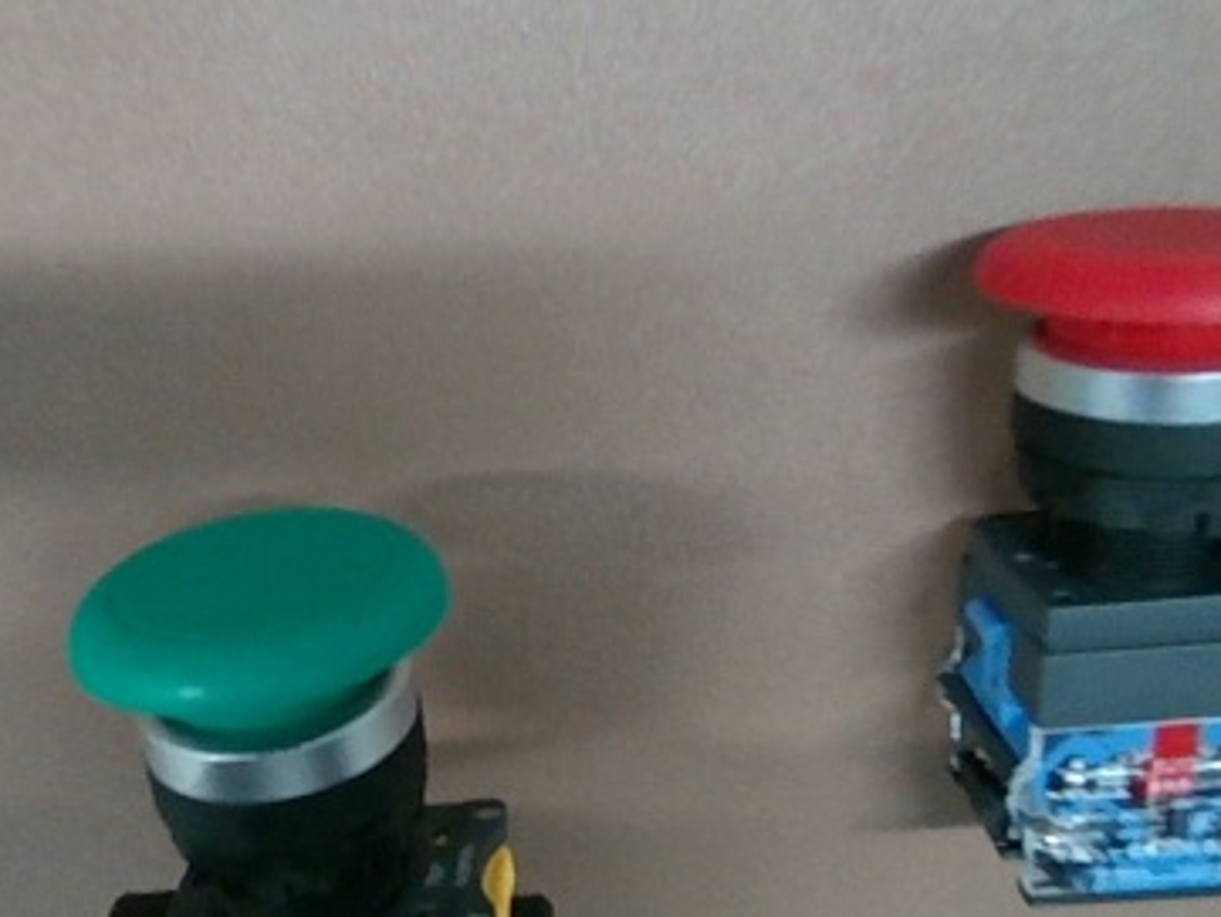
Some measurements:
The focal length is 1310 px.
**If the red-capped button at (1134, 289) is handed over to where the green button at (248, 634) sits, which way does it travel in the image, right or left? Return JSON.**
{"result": "left"}

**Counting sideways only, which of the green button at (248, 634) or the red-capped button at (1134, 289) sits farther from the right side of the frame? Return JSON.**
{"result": "the green button"}

